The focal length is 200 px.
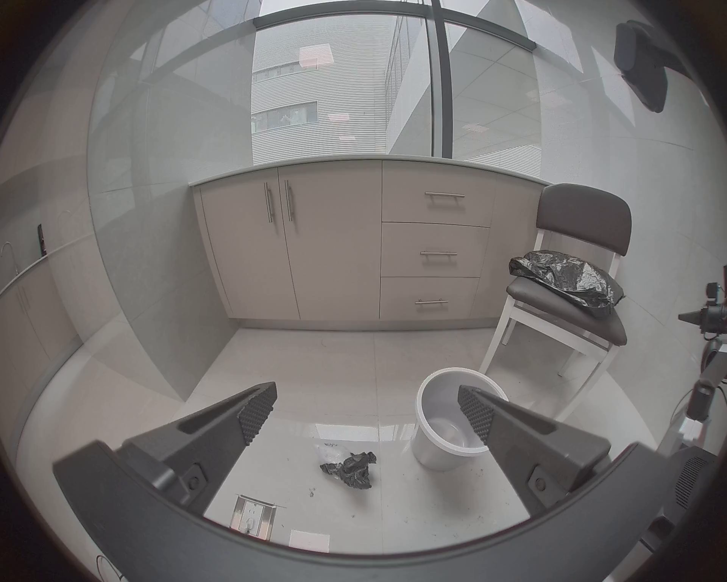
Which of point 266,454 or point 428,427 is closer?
point 428,427

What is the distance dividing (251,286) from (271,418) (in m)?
0.56

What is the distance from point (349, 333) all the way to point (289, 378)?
373mm

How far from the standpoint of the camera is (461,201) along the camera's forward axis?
0.64 m

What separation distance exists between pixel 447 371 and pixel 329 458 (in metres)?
0.40

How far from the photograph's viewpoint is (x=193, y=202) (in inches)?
23.59

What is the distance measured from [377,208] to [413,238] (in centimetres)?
17.5

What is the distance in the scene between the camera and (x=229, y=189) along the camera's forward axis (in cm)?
60.2

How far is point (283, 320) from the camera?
0.97 metres

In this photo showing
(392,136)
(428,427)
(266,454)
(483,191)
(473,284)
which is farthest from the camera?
(392,136)

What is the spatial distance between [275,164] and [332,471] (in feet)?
3.17

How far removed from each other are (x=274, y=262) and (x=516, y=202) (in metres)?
1.03

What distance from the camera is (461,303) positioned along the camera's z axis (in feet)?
2.83

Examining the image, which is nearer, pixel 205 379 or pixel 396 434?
pixel 396 434

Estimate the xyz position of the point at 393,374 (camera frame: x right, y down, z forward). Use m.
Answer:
(0.121, 0.337, 0.758)

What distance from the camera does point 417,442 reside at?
432 millimetres

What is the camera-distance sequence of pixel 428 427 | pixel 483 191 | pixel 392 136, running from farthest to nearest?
pixel 392 136 > pixel 483 191 > pixel 428 427

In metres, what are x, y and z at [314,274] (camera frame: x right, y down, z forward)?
(-0.202, -0.071, 0.788)

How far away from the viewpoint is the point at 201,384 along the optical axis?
644 mm

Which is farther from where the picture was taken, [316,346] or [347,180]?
[316,346]

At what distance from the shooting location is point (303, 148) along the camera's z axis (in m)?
0.99

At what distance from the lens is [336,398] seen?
2.184ft

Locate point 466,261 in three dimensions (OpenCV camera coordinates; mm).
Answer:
(432, -127, 761)
